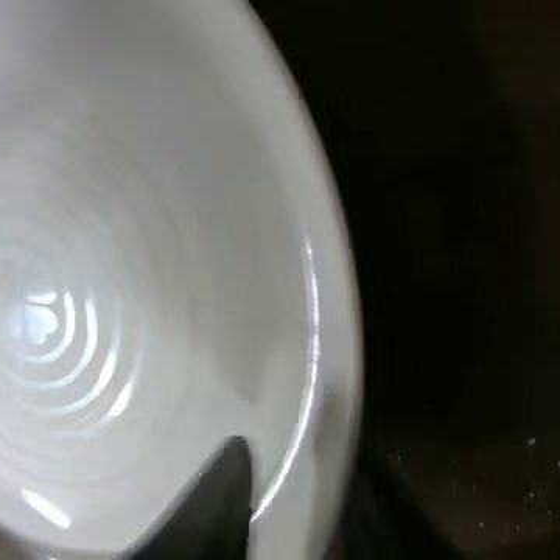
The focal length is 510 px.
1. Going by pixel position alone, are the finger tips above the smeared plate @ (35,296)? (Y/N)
N
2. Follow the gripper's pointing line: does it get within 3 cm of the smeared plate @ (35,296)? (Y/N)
N
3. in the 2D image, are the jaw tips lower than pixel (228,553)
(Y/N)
N
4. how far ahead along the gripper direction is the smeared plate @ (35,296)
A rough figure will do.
4 cm
